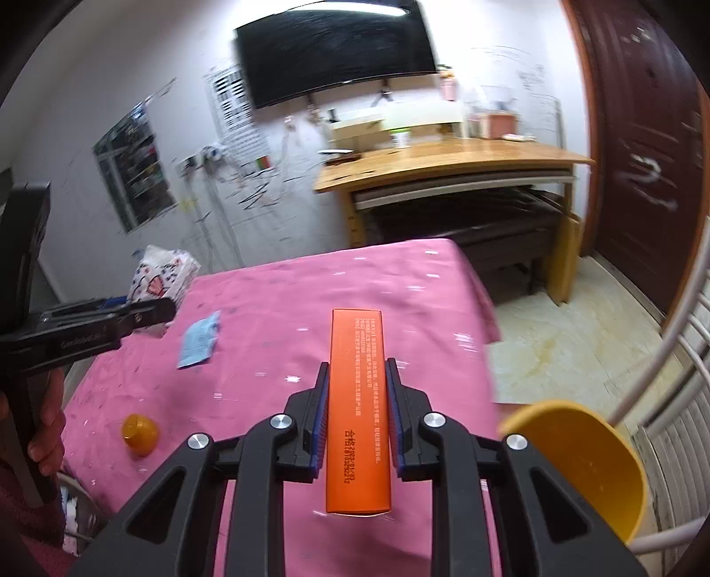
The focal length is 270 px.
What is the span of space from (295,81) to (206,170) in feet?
2.368

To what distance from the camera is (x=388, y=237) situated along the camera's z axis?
39.73 inches

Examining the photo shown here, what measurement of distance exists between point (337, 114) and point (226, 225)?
0.925 metres

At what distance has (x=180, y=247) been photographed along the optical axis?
5.114 ft

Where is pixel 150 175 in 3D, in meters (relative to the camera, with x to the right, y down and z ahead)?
(-1.323, -0.817, 1.236)

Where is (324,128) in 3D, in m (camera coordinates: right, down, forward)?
(-0.168, -0.923, 1.222)

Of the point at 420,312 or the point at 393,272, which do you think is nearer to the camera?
the point at 420,312

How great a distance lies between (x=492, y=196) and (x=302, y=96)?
1089 millimetres

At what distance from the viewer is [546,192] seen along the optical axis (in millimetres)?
1154

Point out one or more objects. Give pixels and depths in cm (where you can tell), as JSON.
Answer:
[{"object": "small orange capsule", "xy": [140, 433], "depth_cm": 16.5}, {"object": "long orange box", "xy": [358, 408], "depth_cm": 10.0}, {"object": "yellow bin", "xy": [585, 462]}]

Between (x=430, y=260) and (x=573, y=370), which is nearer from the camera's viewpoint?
(x=430, y=260)

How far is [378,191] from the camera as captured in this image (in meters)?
0.839

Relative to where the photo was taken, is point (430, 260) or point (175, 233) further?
point (175, 233)

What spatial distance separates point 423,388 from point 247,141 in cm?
154.3

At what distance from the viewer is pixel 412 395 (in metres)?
0.094

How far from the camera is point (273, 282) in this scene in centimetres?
35.0

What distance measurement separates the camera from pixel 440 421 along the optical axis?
0.251ft

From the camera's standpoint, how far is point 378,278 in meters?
0.299
